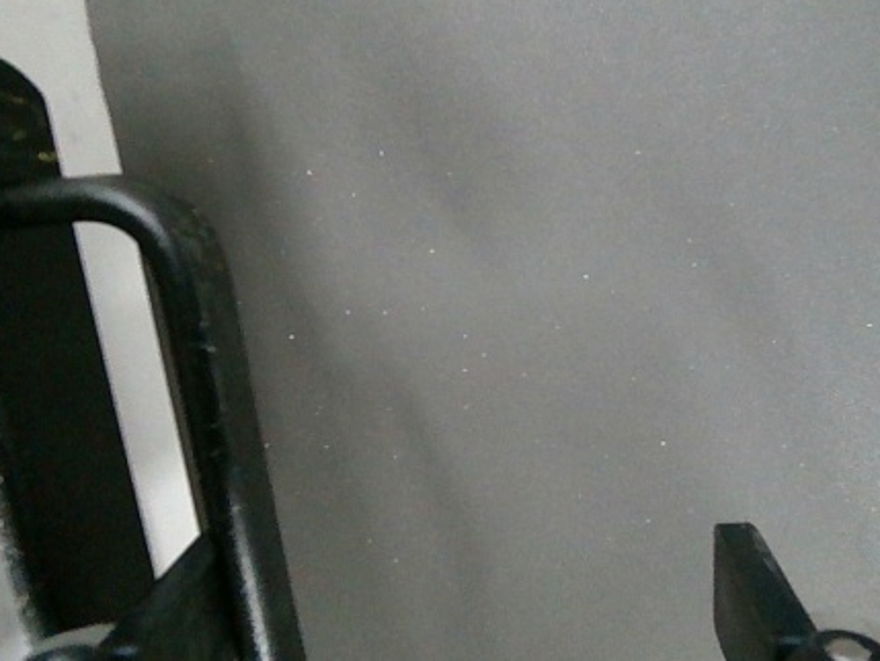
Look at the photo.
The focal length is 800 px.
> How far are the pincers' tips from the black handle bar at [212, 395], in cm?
~7.2 centimeters
